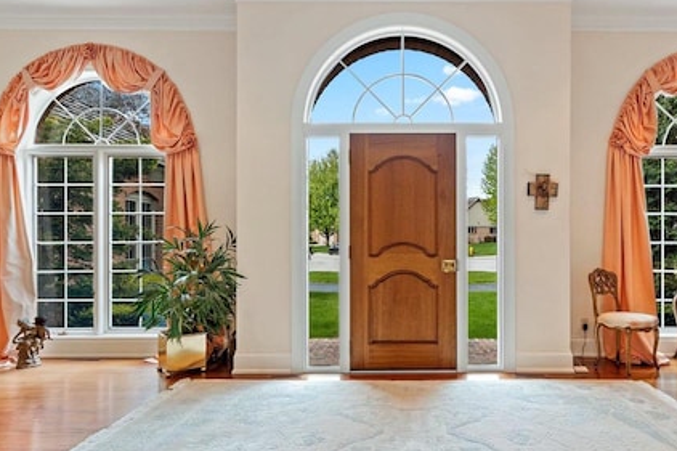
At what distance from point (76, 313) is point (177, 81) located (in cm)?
253

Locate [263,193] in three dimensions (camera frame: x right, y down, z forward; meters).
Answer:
(-0.62, -0.27, 4.84)

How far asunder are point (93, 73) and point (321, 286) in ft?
10.4

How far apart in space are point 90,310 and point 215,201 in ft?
5.60

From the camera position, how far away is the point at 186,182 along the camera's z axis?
5445 millimetres

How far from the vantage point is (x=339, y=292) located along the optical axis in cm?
485

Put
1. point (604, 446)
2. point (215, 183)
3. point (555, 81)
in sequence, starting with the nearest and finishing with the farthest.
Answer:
point (604, 446) < point (555, 81) < point (215, 183)

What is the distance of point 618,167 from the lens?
4.94m

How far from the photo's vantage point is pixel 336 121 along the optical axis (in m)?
4.91

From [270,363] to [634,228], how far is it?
355 cm

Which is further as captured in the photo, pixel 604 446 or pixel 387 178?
pixel 387 178

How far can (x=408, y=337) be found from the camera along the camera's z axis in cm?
476

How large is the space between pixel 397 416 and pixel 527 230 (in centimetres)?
201

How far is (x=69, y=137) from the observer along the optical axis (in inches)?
234

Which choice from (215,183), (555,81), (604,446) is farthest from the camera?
(215,183)

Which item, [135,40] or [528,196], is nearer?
[528,196]

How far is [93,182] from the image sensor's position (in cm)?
587

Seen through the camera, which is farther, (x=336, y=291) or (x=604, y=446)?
(x=336, y=291)

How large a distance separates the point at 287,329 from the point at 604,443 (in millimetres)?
2690

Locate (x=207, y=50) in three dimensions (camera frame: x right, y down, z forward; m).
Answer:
(-1.24, -1.69, 5.54)

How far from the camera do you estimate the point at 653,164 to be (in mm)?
5216

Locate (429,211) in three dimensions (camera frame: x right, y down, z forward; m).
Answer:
(0.80, -0.12, 4.75)

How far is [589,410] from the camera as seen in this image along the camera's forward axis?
139 inches
